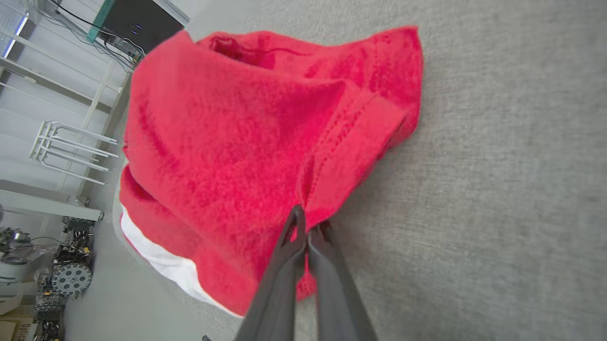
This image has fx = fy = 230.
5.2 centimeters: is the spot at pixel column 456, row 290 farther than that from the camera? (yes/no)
yes

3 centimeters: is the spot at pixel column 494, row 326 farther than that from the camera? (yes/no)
yes

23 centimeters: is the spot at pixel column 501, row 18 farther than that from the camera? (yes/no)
no

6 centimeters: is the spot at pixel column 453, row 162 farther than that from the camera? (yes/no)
yes

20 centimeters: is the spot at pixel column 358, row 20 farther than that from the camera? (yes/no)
no

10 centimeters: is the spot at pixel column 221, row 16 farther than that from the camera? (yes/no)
yes

